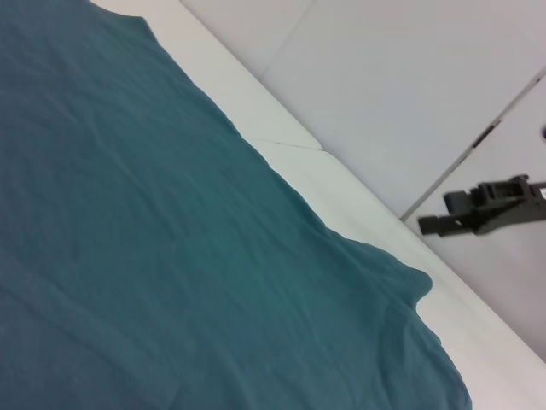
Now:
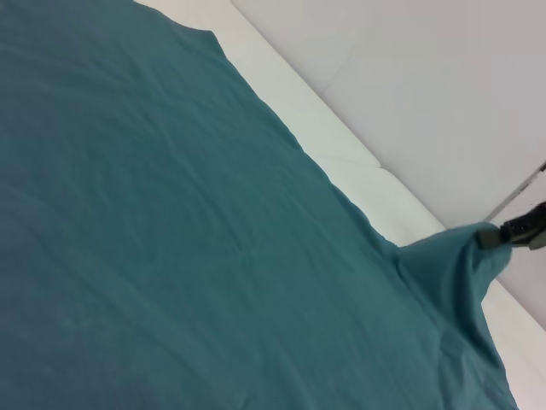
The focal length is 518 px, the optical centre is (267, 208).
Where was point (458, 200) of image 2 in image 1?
[398, 179]
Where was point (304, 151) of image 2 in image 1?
[242, 137]
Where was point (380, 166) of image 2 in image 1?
[322, 149]
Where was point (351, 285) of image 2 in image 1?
[291, 269]
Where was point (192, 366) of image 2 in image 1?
[119, 363]
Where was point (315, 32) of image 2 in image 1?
[251, 16]
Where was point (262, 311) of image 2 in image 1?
[196, 301]
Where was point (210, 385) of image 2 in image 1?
[138, 381]
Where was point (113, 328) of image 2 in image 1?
[30, 330]
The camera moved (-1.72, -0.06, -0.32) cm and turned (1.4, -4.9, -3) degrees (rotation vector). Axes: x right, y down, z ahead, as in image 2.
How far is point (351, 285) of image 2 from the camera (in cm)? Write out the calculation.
In image 1: (291, 269)
Lens distortion: small
Without the rotation = (291, 269) rotated by (-1.4, 4.9, 3) degrees = (332, 285)
Parallax in x = 332 - 351 = -19 px
Pixels from centre = 332 - 267 = 65 px
Depth = (focal length × move right - pixels from centre × move ahead) / parallax = (518 × (-1.72) - 65 × (-0.32)) / (-19) = (-890.96 - (-20.8)) / (-19) = -870.16 / (-19) = 45.8 cm
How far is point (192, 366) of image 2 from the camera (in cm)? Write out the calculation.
In image 1: (119, 363)
Lens distortion: small
Without the rotation = (119, 363) rotated by (-1.4, 4.9, 3) degrees = (157, 367)
Parallax in x = 157 - 192 = -35 px
Pixels from centre = 157 - 267 = -110 px
Depth = (focal length × move right - pixels from centre × move ahead) / parallax = (518 × (-1.72) - (-110) × (-0.32)) / (-35) = (-890.96 - 35.2) / (-35) = -926.16 / (-35) = 26.5 cm
